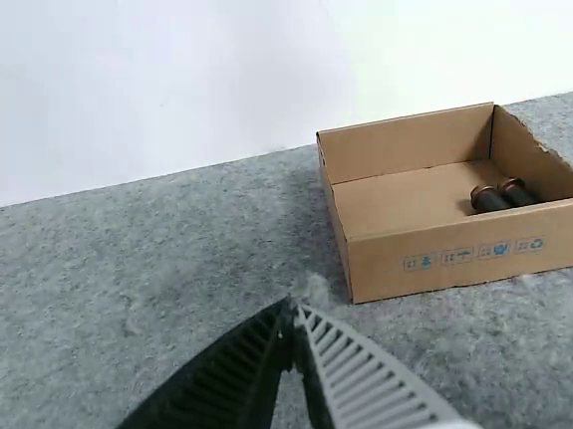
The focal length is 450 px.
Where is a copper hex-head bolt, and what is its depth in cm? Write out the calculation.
Position in the image: (485, 198)
Edges: (470, 198), (502, 198)
Size in the image = 502 - 470 = 32 px
Physical size ≈ 2.2 cm
Distance = focal length * physical size / size in the image = 450 * 2.2 / 32 = 30.9 cm
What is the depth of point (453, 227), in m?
0.25
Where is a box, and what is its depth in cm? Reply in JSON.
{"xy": [400, 178], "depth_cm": 38.5}
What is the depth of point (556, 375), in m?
0.23
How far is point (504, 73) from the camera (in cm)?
46.4
